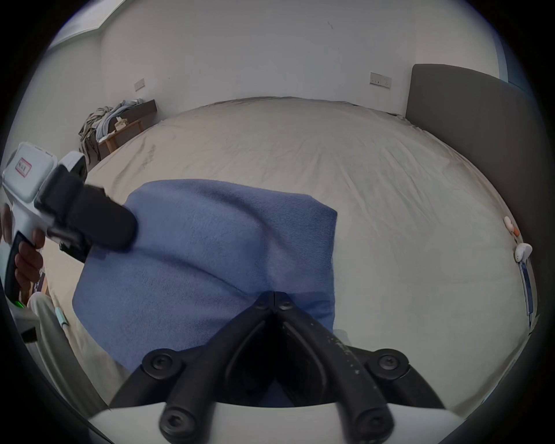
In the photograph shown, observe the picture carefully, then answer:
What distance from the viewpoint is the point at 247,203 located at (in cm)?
13.2

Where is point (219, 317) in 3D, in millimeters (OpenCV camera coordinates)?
(-43, 69, 102)

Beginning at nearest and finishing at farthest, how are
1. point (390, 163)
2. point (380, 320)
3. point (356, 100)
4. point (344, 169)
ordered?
point (380, 320), point (344, 169), point (390, 163), point (356, 100)

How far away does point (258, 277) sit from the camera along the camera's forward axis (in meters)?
0.119

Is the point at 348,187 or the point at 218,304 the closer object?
the point at 218,304

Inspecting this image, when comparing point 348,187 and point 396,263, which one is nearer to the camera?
point 396,263

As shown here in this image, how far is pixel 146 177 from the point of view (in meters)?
0.266

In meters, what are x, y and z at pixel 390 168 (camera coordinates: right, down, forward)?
(0.216, -0.104, 0.253)

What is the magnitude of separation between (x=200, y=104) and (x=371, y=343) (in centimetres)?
168.9

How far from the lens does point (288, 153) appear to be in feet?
0.922

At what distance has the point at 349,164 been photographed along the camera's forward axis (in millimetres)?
254

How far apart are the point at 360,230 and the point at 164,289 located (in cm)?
19.8

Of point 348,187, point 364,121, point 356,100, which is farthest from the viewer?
point 356,100

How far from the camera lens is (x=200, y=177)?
0.240m

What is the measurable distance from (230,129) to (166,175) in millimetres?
254

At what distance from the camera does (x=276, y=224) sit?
0.411 ft

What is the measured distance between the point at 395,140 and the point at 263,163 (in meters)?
0.425

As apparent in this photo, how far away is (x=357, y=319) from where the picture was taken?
0.342 feet

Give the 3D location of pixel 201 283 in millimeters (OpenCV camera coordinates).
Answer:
(-61, 48, 116)

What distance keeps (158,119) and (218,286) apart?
6.450ft

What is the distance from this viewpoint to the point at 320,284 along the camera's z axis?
0.370ft

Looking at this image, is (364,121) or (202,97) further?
(202,97)

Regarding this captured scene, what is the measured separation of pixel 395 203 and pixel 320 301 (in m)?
0.175
